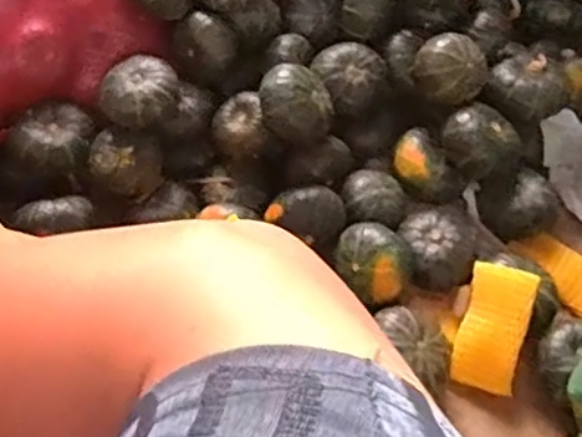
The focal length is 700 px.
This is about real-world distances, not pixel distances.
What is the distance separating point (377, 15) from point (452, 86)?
15.3 cm

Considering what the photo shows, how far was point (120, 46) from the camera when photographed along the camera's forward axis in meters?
0.896

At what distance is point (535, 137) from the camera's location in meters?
0.985

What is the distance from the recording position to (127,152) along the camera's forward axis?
88.3cm

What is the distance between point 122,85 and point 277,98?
0.198 metres

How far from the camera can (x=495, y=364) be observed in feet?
2.835

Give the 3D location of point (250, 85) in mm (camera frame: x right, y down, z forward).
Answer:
(-57, -184, 940)

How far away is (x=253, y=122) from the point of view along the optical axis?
0.910 meters

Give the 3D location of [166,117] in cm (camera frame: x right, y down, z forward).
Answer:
(-16.3, -13.2, 88.4)

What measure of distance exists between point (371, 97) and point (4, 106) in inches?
19.22

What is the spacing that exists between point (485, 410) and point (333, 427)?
0.734 m

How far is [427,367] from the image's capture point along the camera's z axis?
0.826 metres

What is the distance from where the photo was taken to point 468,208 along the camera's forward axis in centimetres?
97.2

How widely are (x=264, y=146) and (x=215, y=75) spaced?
0.403 ft

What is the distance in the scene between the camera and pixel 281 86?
0.858 m

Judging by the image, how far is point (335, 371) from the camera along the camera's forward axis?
0.632ft

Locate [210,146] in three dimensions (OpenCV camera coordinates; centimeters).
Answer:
(-11.1, -10.0, 93.6)
